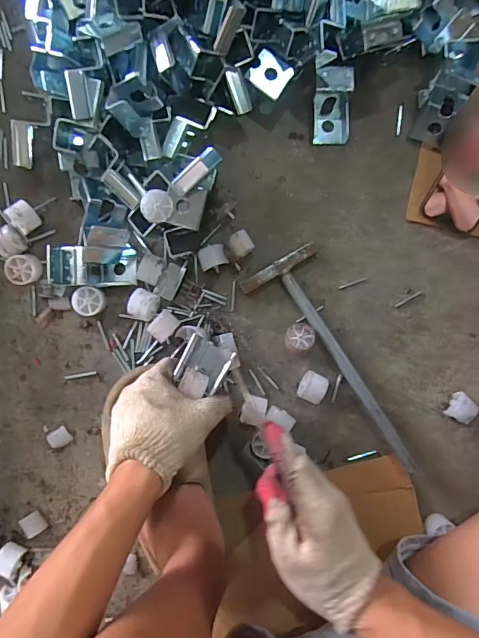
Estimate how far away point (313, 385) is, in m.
0.504
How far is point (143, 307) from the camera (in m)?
0.494
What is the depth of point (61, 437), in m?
0.518
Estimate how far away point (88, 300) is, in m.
0.502
